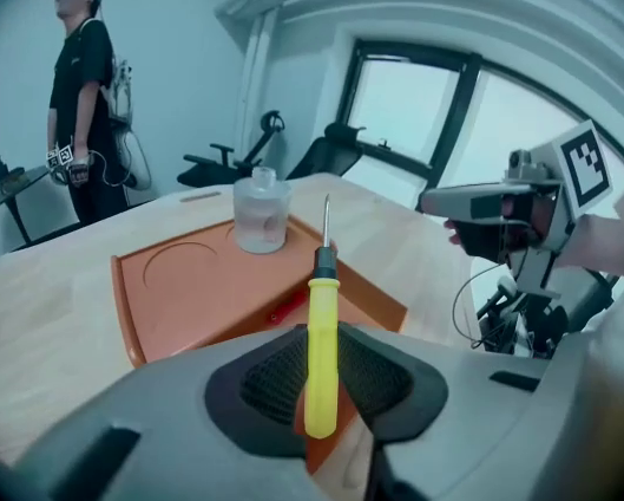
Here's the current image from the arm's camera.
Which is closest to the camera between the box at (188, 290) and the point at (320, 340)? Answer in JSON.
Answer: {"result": "point at (320, 340)"}
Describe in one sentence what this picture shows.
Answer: A gripper holds a yellow-handled screwdriver over an orange-brown tray on a light wooden table, with a translucent bottle nearby, a person in dark clothes standing in the background, and another gripper device on the right.
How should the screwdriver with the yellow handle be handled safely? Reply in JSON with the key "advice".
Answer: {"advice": "Hold it firmly by the handle and keep the metal tip pointed away from people."}
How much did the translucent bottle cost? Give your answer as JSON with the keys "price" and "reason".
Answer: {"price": null, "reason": "The photo doesn't show what the bottle cost, so I can't tell."}
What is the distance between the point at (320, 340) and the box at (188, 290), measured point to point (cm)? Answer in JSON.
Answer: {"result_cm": 13.0}
